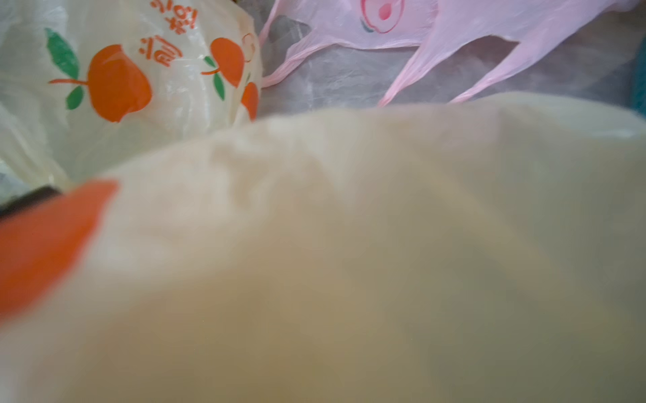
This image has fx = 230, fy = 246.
How should I move — left/right, up/down — so the gripper aims at the plastic bag at (124, 77) in m? Round it. Digits only. Use signs: + is right and up. -> (-0.16, 0.09)
gripper pushed 0.08 metres where it points... still short of the plastic bag at (124, 77)? -> yep
